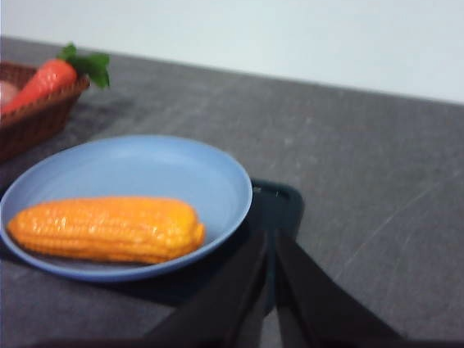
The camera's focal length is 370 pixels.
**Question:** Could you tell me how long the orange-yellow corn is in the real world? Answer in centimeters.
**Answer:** 13.7 centimeters

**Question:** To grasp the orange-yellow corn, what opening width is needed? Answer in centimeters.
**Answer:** 4.5 centimeters

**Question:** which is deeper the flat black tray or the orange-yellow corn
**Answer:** The flat black tray

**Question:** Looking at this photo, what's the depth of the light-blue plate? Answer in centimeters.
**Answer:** 39.6 centimeters

